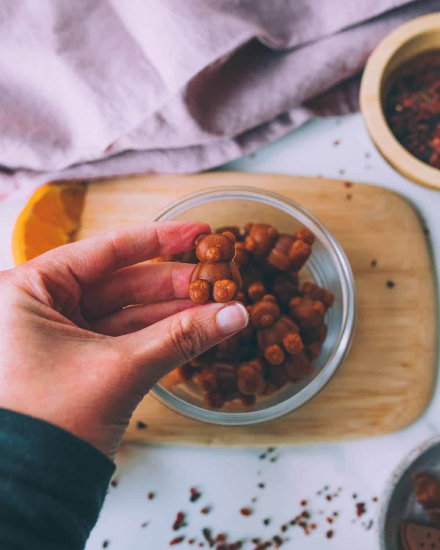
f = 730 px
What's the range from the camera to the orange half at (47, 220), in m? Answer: 0.444 m.
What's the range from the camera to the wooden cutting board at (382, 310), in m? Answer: 0.443 m.
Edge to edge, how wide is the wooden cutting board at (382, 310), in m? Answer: 0.179 m.
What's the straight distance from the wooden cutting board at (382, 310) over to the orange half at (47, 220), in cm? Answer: 21.3 cm.
